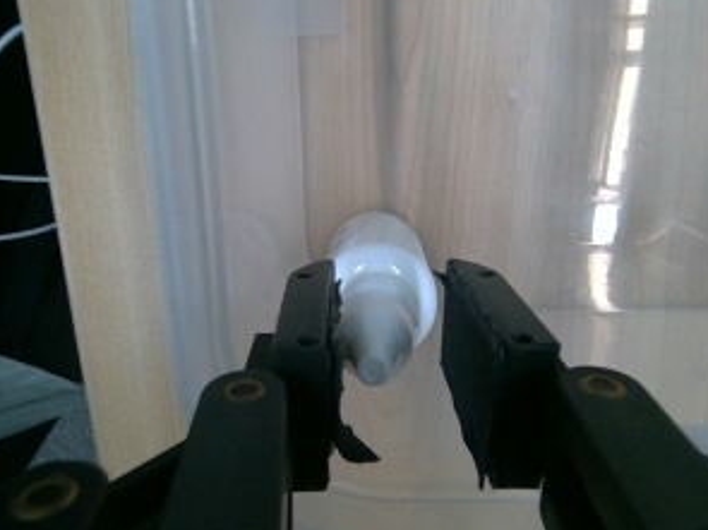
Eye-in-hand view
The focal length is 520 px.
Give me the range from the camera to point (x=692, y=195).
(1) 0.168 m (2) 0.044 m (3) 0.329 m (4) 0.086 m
(1)
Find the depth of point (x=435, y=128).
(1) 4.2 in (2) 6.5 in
(2)
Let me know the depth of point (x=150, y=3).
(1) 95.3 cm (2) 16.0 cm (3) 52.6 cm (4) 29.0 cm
(2)
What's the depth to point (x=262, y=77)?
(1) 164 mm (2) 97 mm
(1)
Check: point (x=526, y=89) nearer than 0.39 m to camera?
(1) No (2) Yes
(2)
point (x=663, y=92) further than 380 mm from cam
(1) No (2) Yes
(1)
